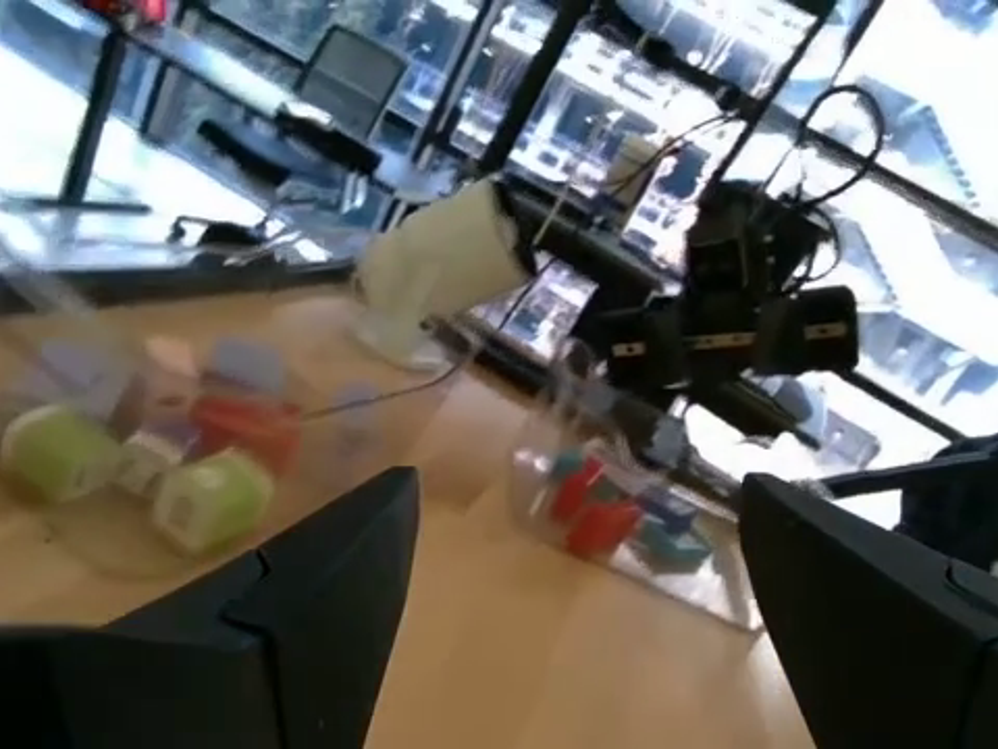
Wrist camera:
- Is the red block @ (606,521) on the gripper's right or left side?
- Right for the red block @ (606,521).
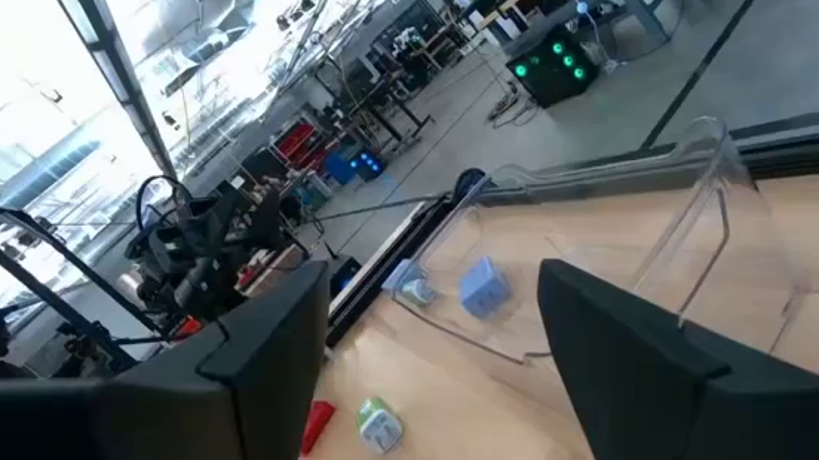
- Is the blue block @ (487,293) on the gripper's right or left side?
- Right for the blue block @ (487,293).
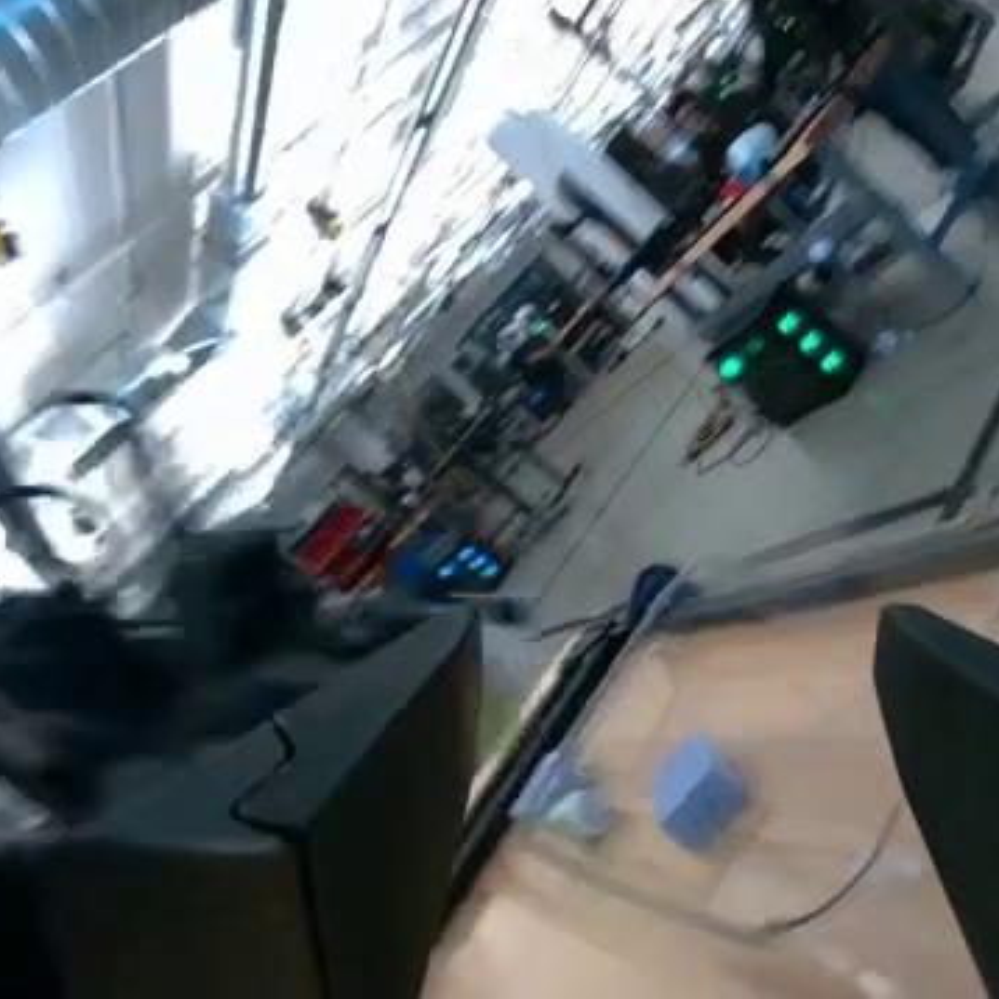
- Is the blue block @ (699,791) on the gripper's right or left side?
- Right for the blue block @ (699,791).
